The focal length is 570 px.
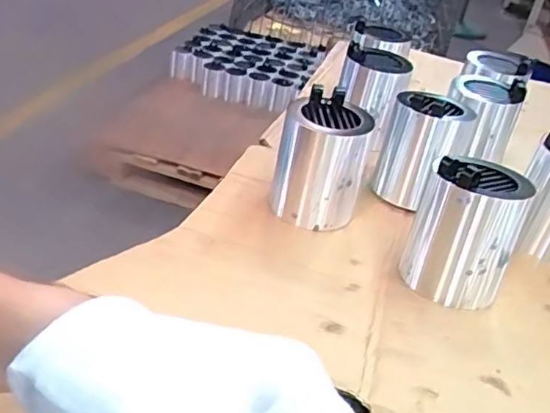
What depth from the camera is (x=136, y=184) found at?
201.7cm

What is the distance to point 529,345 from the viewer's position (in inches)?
17.77

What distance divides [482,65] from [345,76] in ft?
0.651

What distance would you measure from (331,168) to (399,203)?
0.131 meters

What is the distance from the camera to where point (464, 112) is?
0.626 metres

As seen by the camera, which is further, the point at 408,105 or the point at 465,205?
the point at 408,105

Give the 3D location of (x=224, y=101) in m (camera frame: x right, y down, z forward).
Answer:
(-0.206, -0.429, 2.304)

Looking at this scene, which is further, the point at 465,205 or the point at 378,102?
the point at 378,102

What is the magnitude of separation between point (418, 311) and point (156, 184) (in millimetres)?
1593

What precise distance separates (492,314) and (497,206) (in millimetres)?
102

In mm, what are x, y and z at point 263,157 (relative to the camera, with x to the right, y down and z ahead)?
(-15, -60, 698)

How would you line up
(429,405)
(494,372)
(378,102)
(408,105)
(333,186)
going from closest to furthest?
(429,405) → (494,372) → (333,186) → (408,105) → (378,102)

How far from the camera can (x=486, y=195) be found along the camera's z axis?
1.486ft

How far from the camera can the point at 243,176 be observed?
0.655 m

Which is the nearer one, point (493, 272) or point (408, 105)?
point (493, 272)

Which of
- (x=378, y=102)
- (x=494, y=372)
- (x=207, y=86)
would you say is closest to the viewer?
(x=494, y=372)

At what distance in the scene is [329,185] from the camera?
557mm

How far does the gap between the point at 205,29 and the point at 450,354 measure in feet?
8.398

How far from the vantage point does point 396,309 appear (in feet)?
1.505

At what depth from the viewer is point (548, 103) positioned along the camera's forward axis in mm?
1024

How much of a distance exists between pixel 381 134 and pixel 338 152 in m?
0.239

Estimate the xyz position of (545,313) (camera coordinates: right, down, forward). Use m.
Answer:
(0.244, 0.097, 0.515)

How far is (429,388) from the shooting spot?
13.49 inches
